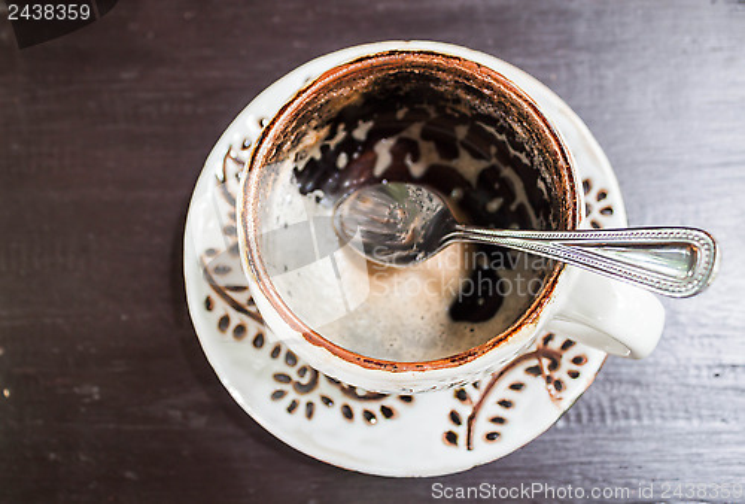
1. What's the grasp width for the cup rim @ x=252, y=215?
9 cm
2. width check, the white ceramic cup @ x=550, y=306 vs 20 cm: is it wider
No
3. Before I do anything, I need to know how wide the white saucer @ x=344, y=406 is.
13 cm
